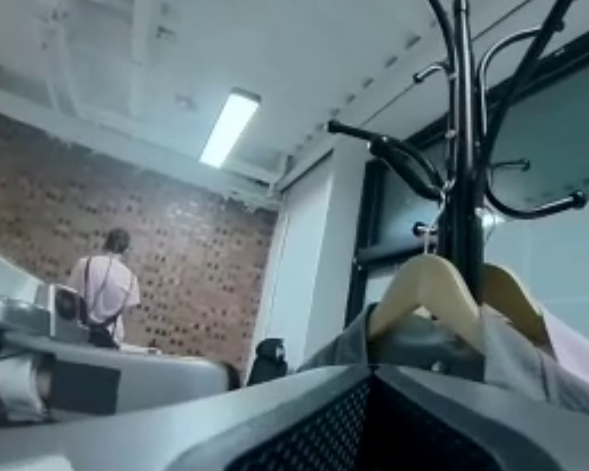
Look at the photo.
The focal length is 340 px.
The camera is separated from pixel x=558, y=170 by 128 centimeters.
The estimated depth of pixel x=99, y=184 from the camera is 327 centimeters.
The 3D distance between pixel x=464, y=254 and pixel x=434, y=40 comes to 186 centimeters.
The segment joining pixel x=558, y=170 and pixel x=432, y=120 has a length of 99 centimeters.
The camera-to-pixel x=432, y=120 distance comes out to 208 centimeters.
